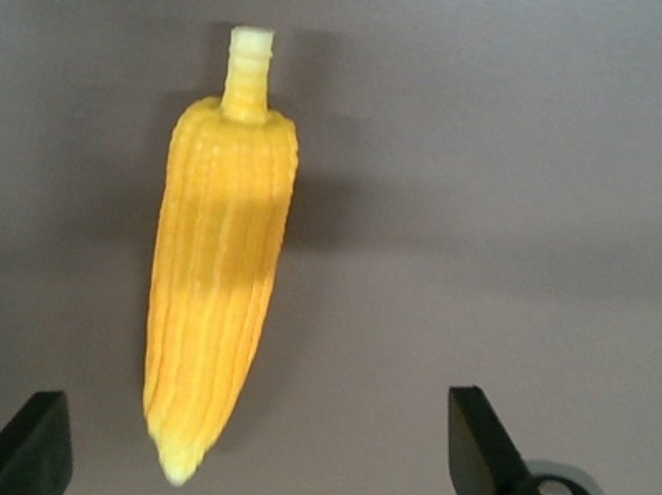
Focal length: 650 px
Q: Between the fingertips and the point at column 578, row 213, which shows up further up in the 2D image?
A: the point at column 578, row 213
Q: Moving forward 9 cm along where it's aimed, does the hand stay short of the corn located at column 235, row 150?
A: no
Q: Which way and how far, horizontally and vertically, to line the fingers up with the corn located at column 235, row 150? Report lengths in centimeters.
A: left by 1.2 cm / up by 5.6 cm
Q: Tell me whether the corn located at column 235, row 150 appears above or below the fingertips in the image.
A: above
